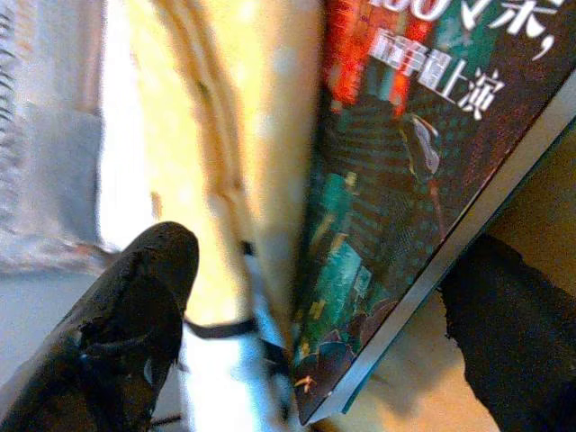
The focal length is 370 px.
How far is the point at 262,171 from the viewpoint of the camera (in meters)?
0.158

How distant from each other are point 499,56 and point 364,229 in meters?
0.059

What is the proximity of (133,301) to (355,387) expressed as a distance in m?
0.076

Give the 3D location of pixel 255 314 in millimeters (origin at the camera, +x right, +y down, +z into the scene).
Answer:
(-15, 43, 158)

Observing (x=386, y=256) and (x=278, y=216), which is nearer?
(x=386, y=256)

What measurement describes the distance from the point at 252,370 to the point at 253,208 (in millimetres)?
68

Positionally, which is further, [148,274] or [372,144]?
[372,144]

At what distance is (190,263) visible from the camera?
0.297 ft

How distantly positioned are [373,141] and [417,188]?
0.101ft

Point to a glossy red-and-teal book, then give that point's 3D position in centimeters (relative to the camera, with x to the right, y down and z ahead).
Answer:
(396, 190), at (2.7, -0.6, 9.1)

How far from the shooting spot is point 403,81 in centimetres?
9.1

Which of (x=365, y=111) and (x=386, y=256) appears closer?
(x=386, y=256)

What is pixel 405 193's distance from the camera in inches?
3.41

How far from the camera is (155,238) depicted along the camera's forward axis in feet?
0.280

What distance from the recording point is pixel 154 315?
7.0 cm

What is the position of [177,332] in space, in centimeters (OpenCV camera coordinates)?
(-2.3, 2.5, 7.7)

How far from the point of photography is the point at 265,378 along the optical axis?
153 millimetres

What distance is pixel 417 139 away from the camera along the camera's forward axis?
0.083 meters
